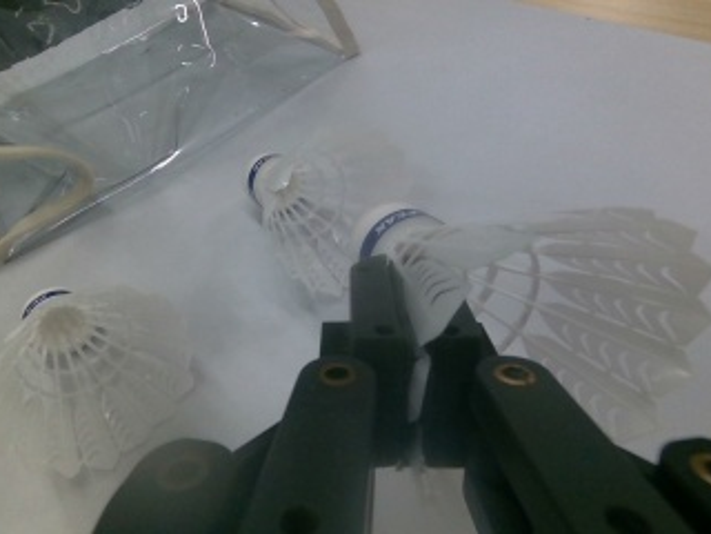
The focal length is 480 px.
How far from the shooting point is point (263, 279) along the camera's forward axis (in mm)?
207

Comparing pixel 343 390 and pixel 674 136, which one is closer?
pixel 343 390

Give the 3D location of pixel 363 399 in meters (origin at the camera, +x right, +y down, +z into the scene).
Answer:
(0.001, 0.018, 0.064)

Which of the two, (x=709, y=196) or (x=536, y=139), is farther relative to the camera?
(x=536, y=139)

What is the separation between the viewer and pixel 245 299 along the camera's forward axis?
0.202 m

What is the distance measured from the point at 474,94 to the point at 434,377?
21.8 cm

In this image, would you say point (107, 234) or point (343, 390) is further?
point (107, 234)

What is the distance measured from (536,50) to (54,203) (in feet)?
0.914

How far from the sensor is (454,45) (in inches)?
11.58

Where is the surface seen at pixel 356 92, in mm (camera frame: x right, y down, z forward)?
(1, -103, 284)

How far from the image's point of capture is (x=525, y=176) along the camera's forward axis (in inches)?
8.39

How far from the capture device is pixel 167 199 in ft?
0.841

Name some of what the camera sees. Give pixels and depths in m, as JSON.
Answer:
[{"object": "white plastic shuttlecock", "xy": [549, 277], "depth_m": 0.123}]

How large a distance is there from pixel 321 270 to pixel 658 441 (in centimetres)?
12.5

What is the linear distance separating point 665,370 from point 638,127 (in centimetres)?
14.2

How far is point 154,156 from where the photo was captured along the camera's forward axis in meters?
0.280

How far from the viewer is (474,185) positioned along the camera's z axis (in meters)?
0.216

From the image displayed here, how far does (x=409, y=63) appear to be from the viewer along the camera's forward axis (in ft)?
0.961
